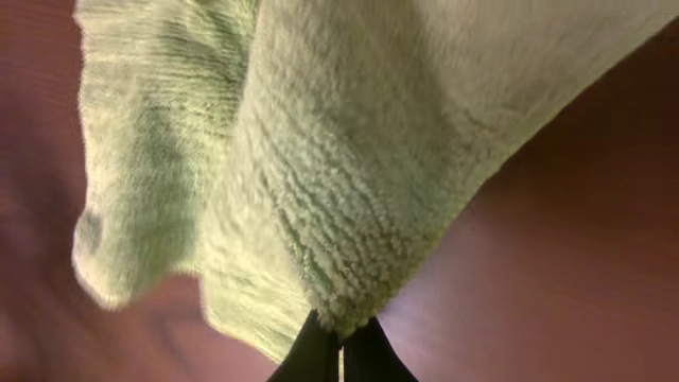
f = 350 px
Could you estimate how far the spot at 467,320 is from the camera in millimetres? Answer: 144
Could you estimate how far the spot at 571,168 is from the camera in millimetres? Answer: 121
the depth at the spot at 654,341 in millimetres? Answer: 122
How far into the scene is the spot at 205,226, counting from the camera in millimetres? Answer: 163
